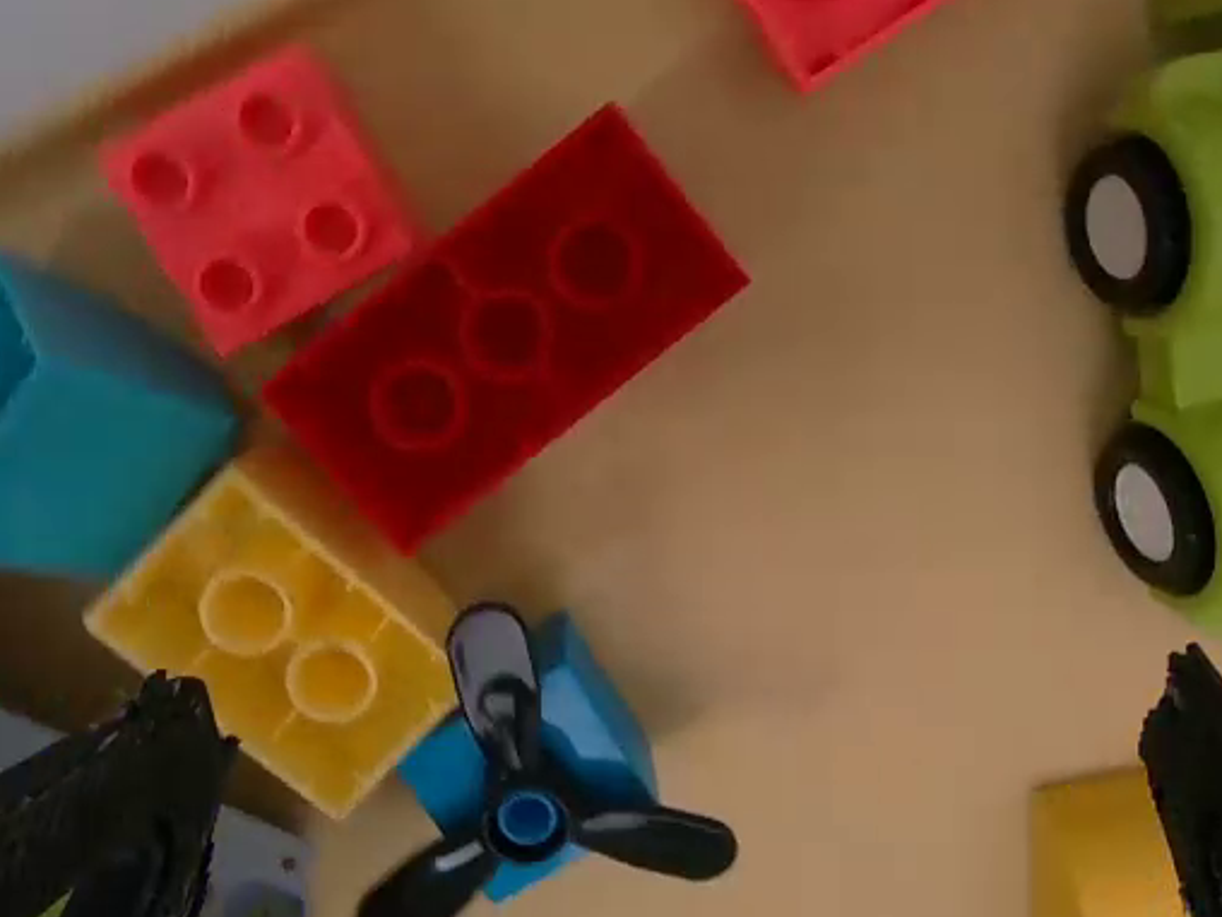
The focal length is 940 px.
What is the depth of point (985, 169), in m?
0.161
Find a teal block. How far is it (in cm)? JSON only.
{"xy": [51, 429], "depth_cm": 12.6}
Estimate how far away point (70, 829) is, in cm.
7.1
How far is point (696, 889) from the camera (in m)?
0.181
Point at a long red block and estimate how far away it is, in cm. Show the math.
Pixel: (585, 265)
Opposite edges: (332, 471), (680, 192)
Size in the image = sqrt((680 - 332)^2 + (471 - 192)^2) = 446 px
Real size: about 6.6 cm
Depth = focal length * real size / size in the image = 940 * 6.6 / 446 = 13.9 cm
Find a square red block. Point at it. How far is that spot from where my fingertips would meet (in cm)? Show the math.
Where the fingertips would meet: at (672, 730), depth: about 9.5 cm
Square red block: at (253, 188), depth: about 13.2 cm
Forward = object depth - fingertip depth = 13.2 - 9.5 = 3.7 cm
Right of the fingertips: about -5.9 cm
Down from the fingertips: about -6.3 cm
Straight-line distance = sqrt(forward^2 + right^2 + down^2) = sqrt(3.7^2 + (-5.9)^2 + (-6.3)^2) = 9.4 cm
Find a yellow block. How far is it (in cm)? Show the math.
Pixel: (270, 595)
Opposite edges: (174, 522), (409, 746)
Size in the image = sqrt((409 - 174)^2 + (746 - 522)^2) = 325 px
Real size: about 4.9 cm
Depth = focal length * real size / size in the image = 940 * 4.9 / 325 = 14.2 cm
